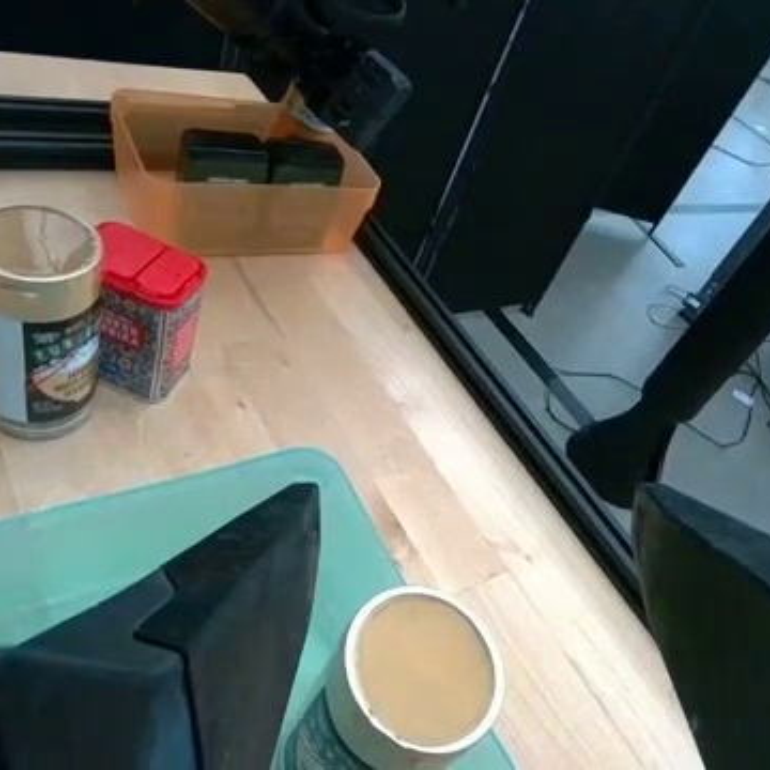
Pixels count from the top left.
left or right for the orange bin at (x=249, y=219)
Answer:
left
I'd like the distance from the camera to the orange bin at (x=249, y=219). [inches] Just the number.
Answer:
20.1
